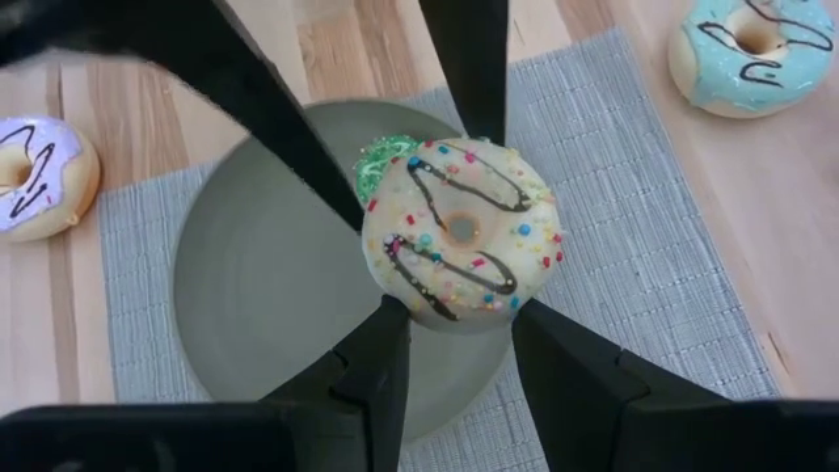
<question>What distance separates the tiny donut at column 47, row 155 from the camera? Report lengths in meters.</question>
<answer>That's 0.260 m.</answer>
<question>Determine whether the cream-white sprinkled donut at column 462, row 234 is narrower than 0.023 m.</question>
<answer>nope</answer>
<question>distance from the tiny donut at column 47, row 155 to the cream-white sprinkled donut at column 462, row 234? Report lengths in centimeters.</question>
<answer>It comes to 29.3 cm.</answer>
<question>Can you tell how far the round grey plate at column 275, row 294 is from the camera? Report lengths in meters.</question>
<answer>I'd say 0.250 m.</answer>
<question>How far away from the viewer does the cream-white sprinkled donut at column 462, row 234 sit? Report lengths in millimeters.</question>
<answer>Roughly 102 mm.</answer>
